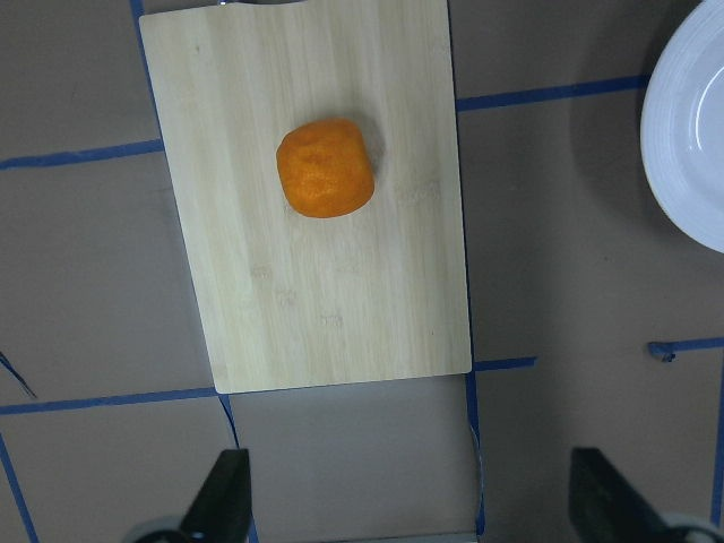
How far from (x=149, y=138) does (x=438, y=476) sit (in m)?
0.416

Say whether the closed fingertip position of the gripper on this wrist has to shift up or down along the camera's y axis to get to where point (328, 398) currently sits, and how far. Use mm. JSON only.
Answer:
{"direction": "down", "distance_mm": 63}

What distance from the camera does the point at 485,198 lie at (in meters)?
0.450

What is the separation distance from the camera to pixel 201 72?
0.422 metres

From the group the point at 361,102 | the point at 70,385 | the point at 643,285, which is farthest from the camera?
the point at 70,385

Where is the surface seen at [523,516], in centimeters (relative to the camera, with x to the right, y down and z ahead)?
(16.2, 24.9, 53.6)

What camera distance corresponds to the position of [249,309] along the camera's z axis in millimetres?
473

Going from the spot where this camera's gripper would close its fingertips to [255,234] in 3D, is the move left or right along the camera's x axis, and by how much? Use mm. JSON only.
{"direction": "left", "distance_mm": 108}

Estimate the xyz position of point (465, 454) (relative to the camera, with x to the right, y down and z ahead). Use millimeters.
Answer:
(99, 178, 518)

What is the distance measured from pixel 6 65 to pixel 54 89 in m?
0.044

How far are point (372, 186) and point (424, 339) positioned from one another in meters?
0.159

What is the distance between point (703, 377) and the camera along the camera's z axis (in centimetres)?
48.9

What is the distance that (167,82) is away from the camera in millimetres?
425

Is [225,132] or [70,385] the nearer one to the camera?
[225,132]

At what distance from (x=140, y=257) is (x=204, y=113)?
14.3cm

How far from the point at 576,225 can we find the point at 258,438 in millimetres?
360

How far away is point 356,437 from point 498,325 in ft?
0.579

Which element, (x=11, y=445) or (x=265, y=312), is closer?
(x=265, y=312)

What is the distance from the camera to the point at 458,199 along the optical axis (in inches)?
17.42

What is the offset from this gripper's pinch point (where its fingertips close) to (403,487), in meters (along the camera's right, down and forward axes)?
(0.026, 0.159, 0.371)

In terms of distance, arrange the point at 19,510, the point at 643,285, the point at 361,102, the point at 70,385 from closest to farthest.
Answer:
the point at 361,102
the point at 643,285
the point at 70,385
the point at 19,510

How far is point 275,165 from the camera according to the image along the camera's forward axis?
1.439ft

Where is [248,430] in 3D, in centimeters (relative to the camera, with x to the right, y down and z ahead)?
(-11.5, 15.5, 51.9)

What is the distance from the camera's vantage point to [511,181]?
1.462 ft

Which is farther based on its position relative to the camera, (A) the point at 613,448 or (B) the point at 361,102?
(A) the point at 613,448

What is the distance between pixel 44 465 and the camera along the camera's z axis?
0.539 meters

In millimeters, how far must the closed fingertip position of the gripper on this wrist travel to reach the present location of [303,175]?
252
